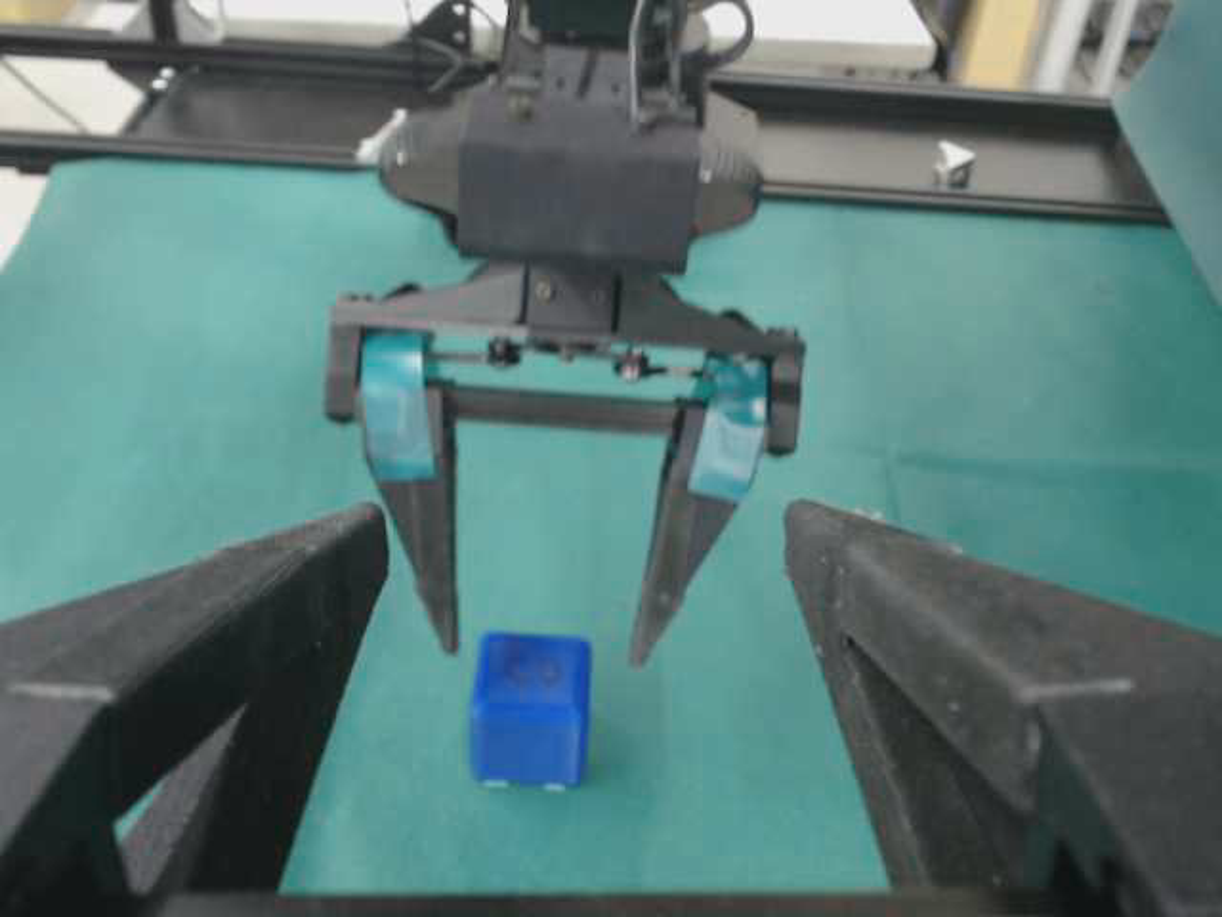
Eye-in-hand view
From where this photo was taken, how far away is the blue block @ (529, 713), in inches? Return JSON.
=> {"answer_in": 16.0}
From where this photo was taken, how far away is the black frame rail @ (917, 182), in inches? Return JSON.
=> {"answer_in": 30.6}
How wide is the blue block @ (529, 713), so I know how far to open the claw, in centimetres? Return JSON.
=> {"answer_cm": 3.9}
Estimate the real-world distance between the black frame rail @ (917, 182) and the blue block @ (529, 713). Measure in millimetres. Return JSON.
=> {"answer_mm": 504}
